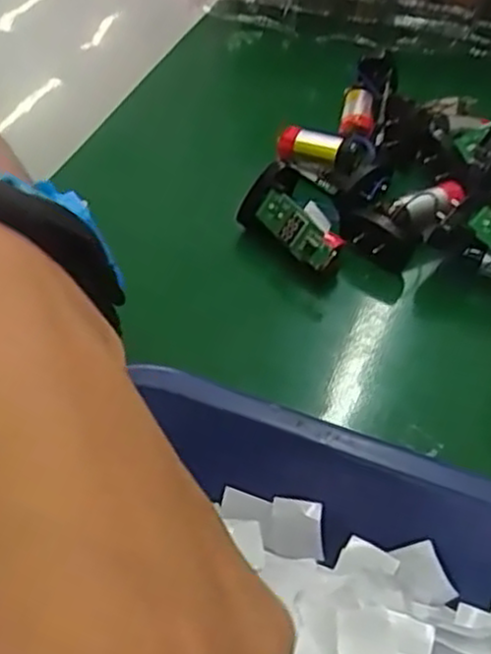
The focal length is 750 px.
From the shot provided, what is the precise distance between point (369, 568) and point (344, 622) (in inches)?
0.75

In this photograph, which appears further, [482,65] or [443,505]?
[482,65]

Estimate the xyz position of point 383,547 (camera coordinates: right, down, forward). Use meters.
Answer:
(0.040, 0.064, 0.218)

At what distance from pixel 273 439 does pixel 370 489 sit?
0.103ft

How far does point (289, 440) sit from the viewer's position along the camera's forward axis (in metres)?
0.22

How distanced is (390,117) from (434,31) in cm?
10.0

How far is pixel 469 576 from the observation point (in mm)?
211

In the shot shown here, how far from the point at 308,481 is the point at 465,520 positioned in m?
0.04

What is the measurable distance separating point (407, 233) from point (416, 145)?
0.06 meters

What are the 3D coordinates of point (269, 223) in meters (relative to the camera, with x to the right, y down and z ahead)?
(0.010, -0.043, 0.312)

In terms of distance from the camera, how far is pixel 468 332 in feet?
1.08

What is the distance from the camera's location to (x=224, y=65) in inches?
18.59

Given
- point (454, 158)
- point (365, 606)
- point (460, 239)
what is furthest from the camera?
point (454, 158)

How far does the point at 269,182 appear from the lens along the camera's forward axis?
1.025 feet

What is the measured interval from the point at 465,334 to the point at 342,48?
0.681 ft

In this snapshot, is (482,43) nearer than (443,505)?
No

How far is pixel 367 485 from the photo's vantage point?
218 mm

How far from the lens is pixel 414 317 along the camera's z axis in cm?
34.5

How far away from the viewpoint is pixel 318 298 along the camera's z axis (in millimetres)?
319

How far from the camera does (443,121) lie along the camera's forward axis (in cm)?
34.5

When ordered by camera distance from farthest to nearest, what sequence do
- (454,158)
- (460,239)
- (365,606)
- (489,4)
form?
(489,4) > (454,158) > (460,239) > (365,606)

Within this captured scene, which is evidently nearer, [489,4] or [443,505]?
[443,505]

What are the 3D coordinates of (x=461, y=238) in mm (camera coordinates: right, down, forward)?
(86, -35, 304)
